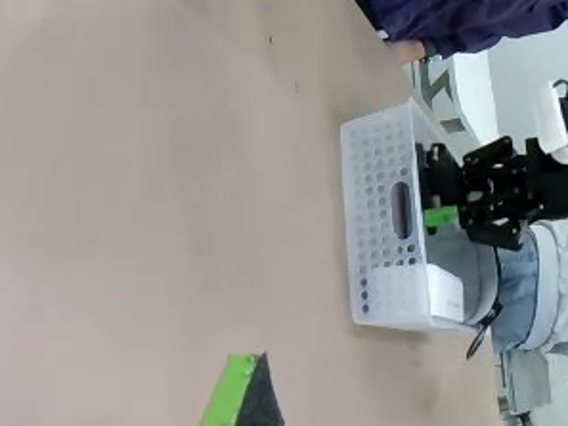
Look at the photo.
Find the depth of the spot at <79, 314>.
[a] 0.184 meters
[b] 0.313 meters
b

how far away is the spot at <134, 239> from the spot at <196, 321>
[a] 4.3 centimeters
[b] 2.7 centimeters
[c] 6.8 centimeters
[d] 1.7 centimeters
c

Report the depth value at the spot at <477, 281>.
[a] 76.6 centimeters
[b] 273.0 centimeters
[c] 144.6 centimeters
a

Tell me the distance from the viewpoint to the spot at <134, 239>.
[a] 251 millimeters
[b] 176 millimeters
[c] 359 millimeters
c

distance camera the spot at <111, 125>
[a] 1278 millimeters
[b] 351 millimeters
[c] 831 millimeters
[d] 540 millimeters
b

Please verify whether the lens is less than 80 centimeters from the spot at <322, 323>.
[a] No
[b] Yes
b

